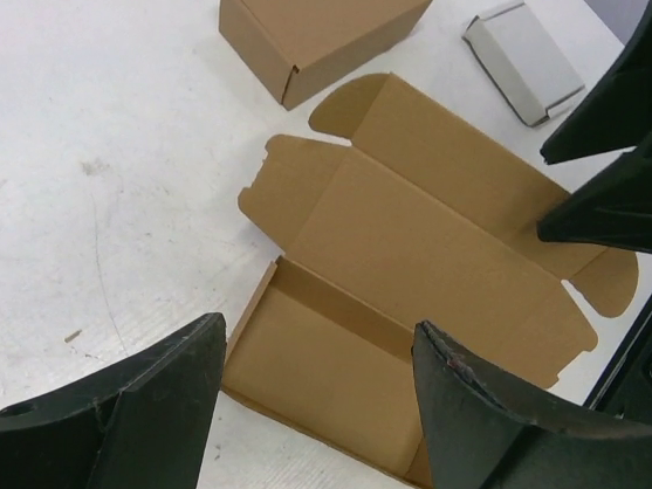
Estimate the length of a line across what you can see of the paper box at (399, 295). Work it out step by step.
Real size ≈ 24.3 cm
Endpoints: (307, 432), (500, 146)
Size in the image = √((500 - 307)² + (432 - 146)²) = 345 px
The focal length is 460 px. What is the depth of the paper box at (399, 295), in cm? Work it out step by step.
Distance from the camera = focal length × real size / size in the image = 460 × 24.3 / 345 = 32.4 cm
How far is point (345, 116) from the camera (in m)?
0.272
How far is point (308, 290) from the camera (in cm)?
35.3
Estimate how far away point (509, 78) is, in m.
0.491
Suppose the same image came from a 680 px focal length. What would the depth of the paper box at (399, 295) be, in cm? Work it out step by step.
Distance from the camera = focal length × real size / size in the image = 680 × 24.3 / 345 = 47.9 cm
